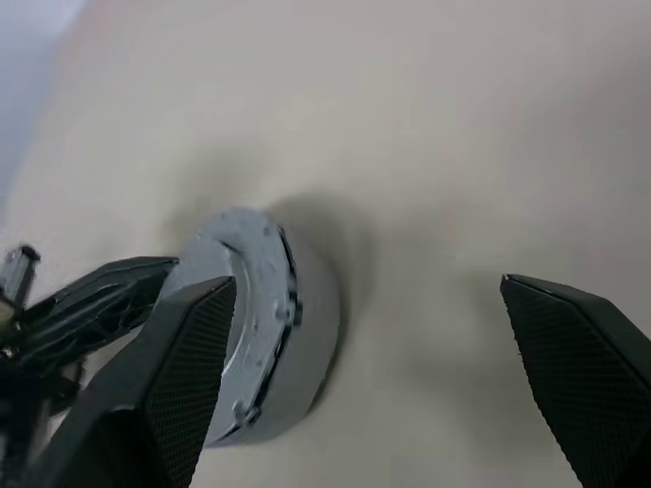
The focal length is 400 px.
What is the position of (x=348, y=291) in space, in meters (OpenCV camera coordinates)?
(0.011, 0.018, 0.157)

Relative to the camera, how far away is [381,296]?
0.146 meters

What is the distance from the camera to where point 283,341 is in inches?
4.86

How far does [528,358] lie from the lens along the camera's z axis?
0.088m

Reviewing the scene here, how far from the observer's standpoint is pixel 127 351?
0.065 m

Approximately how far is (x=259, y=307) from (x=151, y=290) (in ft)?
0.218

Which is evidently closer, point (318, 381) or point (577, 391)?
point (577, 391)

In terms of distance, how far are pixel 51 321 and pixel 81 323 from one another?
1.3cm

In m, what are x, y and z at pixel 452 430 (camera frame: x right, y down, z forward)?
(0.037, 0.052, 0.112)

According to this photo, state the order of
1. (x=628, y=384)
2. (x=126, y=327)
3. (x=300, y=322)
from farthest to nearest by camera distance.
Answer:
(x=126, y=327) > (x=300, y=322) > (x=628, y=384)

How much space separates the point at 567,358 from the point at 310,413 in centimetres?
10.0

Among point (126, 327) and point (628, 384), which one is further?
point (126, 327)

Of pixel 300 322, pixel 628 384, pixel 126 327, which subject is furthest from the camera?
pixel 126 327

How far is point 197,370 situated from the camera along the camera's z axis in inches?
2.90

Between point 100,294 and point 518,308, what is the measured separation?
159 millimetres

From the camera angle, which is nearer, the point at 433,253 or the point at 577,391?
the point at 577,391

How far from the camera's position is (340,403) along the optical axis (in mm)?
144

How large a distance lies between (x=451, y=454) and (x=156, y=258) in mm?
142

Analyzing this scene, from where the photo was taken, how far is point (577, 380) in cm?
7.2

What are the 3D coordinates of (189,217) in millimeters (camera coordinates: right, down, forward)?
(-79, -17, 245)

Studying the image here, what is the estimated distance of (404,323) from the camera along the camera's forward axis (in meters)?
0.137

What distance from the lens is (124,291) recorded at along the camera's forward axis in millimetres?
169

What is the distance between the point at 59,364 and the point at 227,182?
12.1 cm
